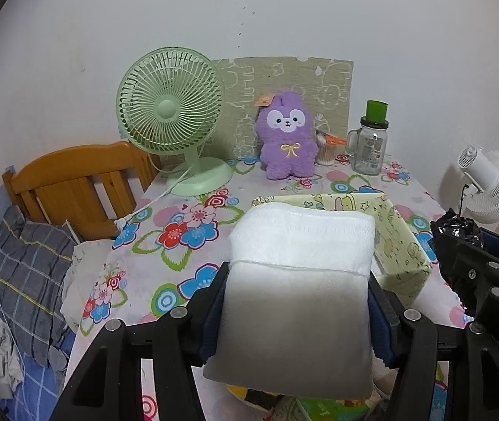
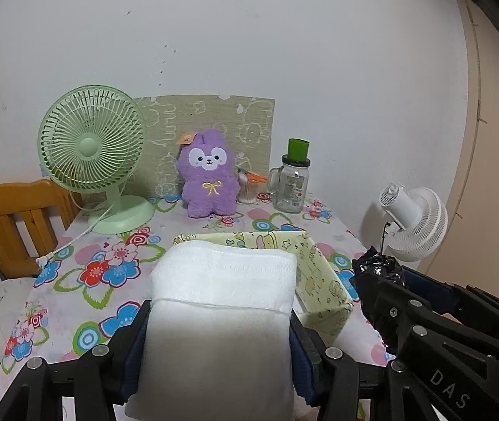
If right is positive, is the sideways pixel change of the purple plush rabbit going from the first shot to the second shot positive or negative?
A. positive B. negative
B
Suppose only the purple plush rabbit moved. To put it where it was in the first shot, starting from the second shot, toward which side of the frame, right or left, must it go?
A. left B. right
B
